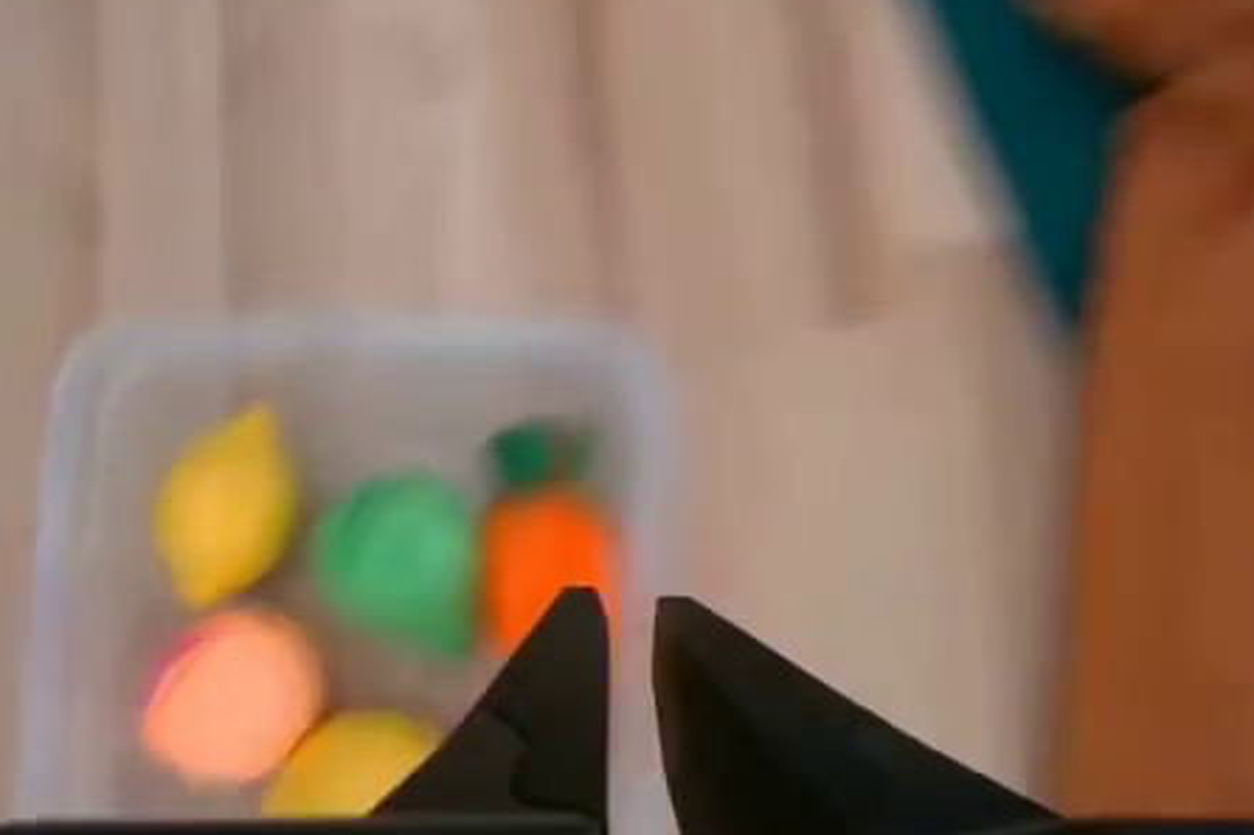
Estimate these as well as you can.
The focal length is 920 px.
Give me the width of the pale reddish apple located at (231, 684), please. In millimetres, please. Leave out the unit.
54
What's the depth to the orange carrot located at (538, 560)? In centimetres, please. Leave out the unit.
26.4
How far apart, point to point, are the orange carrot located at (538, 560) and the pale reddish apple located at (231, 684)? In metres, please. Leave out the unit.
0.093
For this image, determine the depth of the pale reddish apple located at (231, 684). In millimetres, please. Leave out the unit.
255
